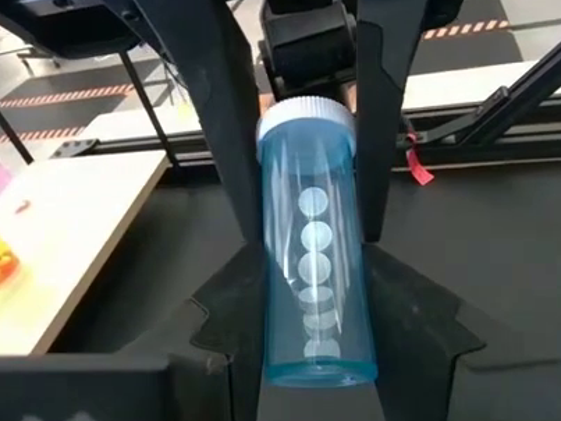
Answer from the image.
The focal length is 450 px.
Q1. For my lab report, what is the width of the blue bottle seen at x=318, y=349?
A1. About 0.020 meters.

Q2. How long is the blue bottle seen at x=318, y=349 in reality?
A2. About 0.064 meters.

